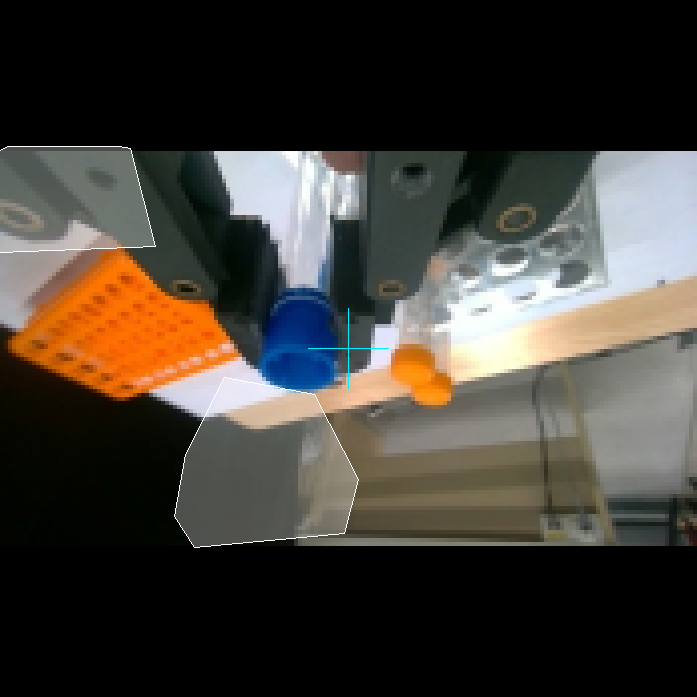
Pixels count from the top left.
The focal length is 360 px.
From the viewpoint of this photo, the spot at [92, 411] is 0.98 m away.
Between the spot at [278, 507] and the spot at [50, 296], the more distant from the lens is the spot at [278, 507].
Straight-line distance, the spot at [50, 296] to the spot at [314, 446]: 1.58 m.
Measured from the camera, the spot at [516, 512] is 1.26 m away.
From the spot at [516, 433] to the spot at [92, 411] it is 2.05 m.
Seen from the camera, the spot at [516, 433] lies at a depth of 2.09 m.
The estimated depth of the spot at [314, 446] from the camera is 1.83 m.
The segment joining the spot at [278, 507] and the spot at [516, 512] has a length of 0.86 m.
